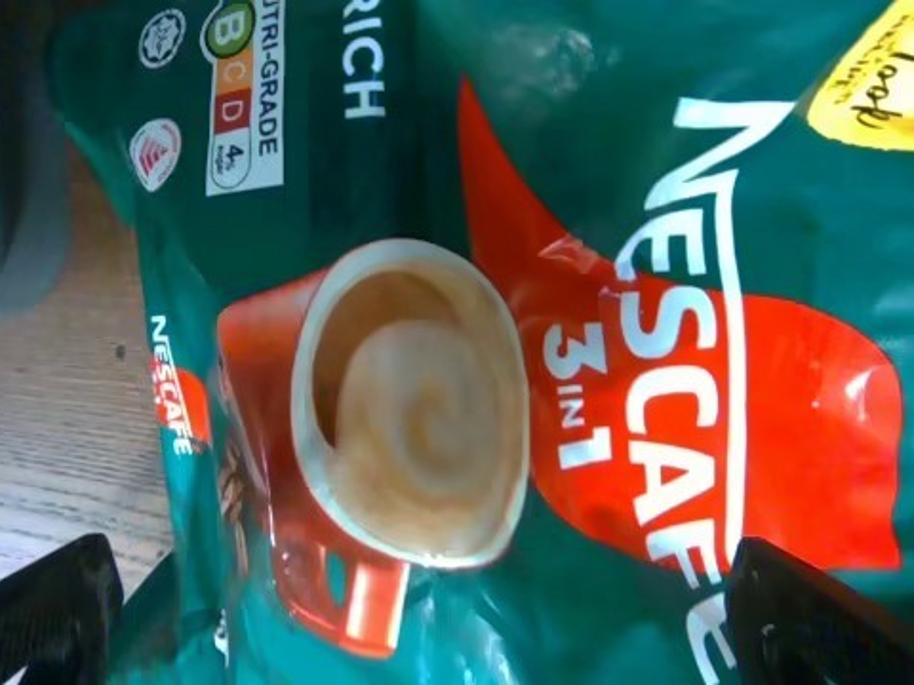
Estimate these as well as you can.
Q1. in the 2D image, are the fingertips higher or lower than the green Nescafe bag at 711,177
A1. lower

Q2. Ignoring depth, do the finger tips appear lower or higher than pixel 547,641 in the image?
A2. higher

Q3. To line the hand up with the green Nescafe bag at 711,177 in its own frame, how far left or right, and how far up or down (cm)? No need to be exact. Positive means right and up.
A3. [6, 5]

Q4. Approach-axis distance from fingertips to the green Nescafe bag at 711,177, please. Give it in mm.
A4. 60

